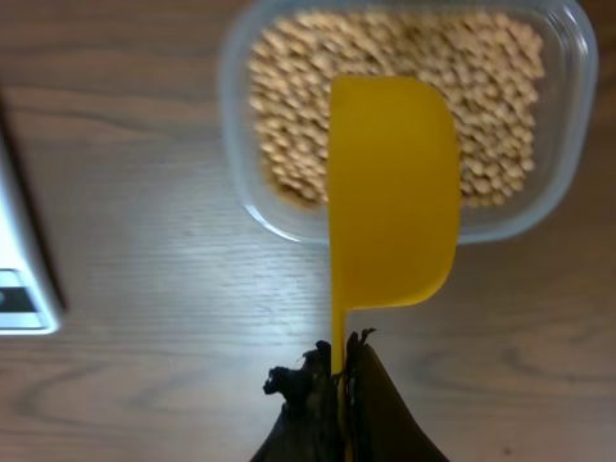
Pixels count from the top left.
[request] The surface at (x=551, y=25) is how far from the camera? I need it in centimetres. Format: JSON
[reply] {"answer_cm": 16.9}
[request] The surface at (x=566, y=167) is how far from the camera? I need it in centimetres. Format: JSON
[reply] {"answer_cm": 18.8}
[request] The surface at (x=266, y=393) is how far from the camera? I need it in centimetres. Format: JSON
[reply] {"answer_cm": 35.1}
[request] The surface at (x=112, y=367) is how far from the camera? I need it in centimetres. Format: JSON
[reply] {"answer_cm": 34.2}
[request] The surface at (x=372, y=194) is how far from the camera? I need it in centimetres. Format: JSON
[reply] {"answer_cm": 9.4}
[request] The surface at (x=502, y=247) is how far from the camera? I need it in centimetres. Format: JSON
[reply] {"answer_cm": 28.9}
